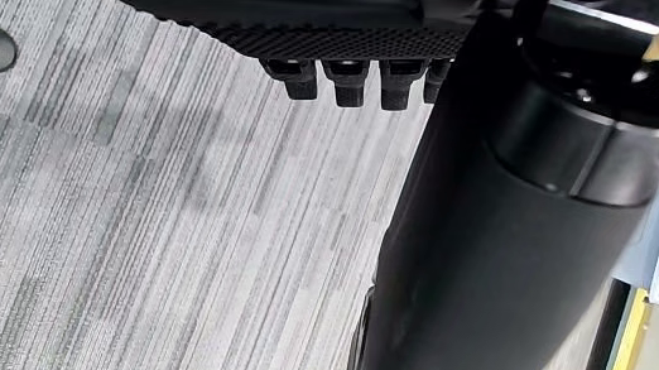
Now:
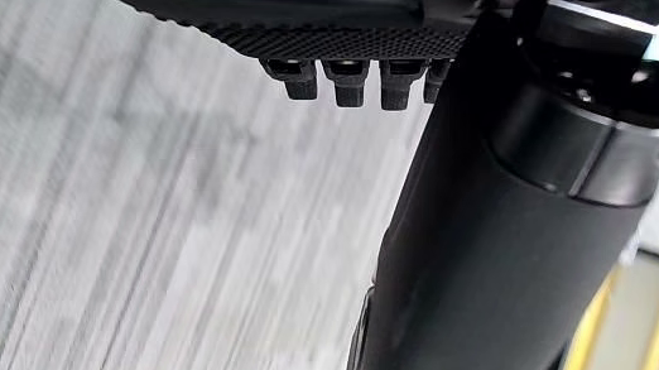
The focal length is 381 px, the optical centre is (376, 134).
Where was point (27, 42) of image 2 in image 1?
[203, 160]
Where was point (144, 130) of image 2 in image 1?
[271, 216]
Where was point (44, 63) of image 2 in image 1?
[212, 174]
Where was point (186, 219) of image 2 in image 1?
[294, 284]
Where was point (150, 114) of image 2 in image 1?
[276, 203]
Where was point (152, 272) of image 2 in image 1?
[268, 330]
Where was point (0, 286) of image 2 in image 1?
[170, 348]
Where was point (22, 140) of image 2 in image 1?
[194, 233]
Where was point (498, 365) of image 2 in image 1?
on the gripper
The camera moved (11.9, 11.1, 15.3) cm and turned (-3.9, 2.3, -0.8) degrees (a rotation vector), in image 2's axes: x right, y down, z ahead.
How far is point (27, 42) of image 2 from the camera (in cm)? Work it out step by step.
Match in image 1: (203, 160)
Lens distortion: small
Corrected for the turn = (203, 160) rotated by (3.9, -2.3, 0.8) degrees = (184, 132)
Shift in x = 184 - 27 = 157 px
Pixels from centre = 184 - 376 = -192 px
Depth = (focal length * move right - pixels from centre * move ahead) / shift = (381 * 11.9 - (-192) * 15.3) / 157 = (4533.9 - (-2937.6)) / 157 = 7471.5 / 157 = 47.6 cm
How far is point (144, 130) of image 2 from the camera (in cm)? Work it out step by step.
Match in image 1: (271, 216)
Lens distortion: small
Corrected for the turn = (271, 216) rotated by (3.9, -2.3, 0.8) degrees = (255, 188)
Shift in x = 255 - 144 = 111 px
Pixels from centre = 255 - 376 = -121 px
Depth = (focal length * move right - pixels from centre * move ahead) / shift = (381 * 11.9 - (-121) * 15.3) / 111 = (4533.9 - (-1851.3)) / 111 = 6385.2 / 111 = 57.5 cm
